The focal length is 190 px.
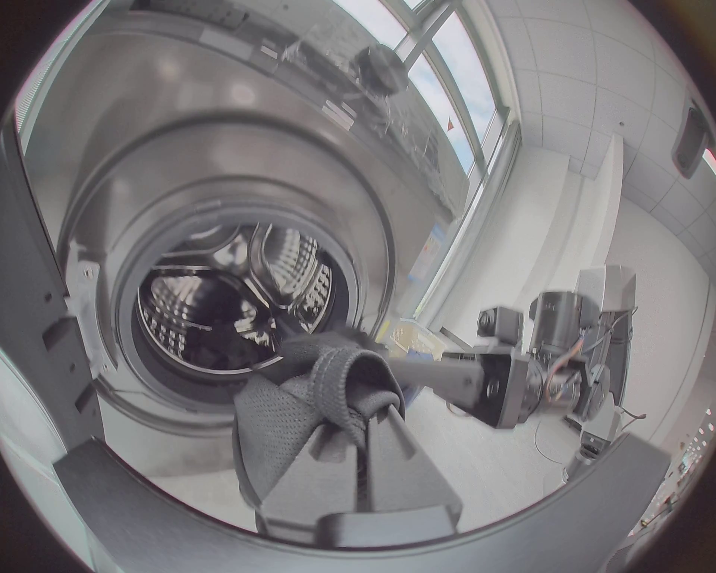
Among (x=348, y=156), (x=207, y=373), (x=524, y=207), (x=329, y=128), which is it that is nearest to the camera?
(x=329, y=128)

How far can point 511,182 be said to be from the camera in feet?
6.103

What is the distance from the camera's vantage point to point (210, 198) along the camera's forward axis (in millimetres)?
126

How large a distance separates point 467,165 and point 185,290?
245.5cm

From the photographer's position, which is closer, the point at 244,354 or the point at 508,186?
the point at 244,354

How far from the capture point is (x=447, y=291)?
206.5 centimetres

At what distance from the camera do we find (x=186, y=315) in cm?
40.3

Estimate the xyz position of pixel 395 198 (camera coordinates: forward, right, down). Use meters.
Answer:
(0.237, 0.049, -0.113)

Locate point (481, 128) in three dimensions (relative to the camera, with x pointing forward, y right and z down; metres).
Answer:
(1.505, 1.342, -1.708)

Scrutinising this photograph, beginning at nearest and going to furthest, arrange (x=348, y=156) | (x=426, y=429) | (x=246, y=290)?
(x=348, y=156)
(x=246, y=290)
(x=426, y=429)

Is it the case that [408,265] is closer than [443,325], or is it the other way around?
[408,265]

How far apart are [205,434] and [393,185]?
0.486 meters

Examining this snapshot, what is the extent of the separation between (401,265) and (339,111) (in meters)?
0.239

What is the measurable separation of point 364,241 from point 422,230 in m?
0.115

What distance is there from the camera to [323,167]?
17.1 cm

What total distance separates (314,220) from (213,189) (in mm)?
100

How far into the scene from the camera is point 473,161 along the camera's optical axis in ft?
5.648

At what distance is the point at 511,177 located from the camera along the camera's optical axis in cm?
185.2

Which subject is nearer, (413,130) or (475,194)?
(413,130)

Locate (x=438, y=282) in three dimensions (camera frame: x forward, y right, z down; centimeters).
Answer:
(207.3, 90.3, -3.9)

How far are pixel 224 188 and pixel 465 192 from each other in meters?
0.396

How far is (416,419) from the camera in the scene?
81.7 cm

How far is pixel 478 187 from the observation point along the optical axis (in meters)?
1.926
